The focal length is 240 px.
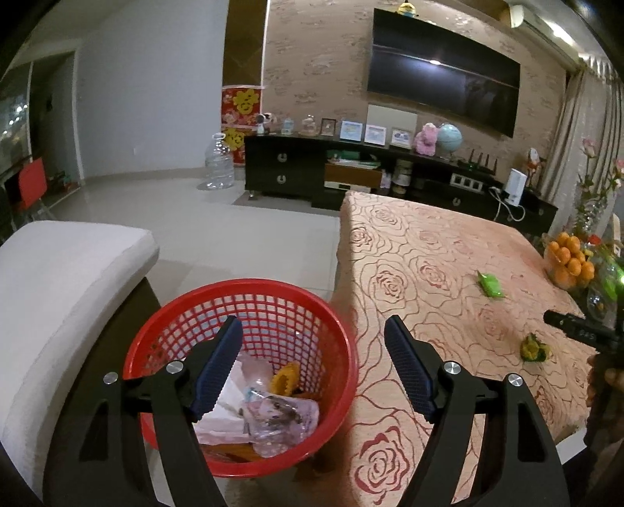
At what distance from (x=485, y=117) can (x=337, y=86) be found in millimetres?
1138

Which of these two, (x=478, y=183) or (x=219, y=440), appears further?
(x=478, y=183)

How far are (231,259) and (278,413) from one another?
921mm

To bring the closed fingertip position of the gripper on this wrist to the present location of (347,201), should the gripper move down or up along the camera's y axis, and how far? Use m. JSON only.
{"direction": "up", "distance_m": 0.197}

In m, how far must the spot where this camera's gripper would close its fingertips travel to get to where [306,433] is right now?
0.130

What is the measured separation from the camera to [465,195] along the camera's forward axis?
124.6 cm

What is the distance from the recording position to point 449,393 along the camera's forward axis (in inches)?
2.40

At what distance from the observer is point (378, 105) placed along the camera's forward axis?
56.53 inches

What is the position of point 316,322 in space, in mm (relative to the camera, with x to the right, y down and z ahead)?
(4, 64, 241)

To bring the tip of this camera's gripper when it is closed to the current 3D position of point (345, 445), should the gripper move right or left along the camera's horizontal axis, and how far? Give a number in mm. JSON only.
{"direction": "right", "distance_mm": 32}

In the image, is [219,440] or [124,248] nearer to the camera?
[219,440]

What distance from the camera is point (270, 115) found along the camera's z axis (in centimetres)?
131.3

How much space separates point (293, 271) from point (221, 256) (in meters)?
0.347

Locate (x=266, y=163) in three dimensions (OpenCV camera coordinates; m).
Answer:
(-0.280, -0.582, 1.373)

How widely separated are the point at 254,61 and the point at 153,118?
3.615ft

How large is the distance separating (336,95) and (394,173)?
71.0cm

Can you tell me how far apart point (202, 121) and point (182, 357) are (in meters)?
2.036

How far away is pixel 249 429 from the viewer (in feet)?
0.573

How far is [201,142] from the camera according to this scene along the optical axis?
68.80 inches

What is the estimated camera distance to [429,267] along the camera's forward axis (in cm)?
41.6

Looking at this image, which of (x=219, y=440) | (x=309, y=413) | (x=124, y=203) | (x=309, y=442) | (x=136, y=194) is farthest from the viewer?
(x=136, y=194)

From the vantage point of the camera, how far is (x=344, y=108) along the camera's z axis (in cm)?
149.0

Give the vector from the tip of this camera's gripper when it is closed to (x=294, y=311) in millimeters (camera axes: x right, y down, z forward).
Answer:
(-19, 21, 129)

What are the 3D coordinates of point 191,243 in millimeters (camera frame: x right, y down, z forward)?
(-615, -84, 1120)

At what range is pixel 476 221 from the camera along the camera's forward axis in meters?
0.644

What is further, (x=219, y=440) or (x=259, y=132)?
(x=259, y=132)

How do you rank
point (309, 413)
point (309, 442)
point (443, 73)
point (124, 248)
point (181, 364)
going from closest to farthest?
point (181, 364)
point (309, 442)
point (309, 413)
point (124, 248)
point (443, 73)
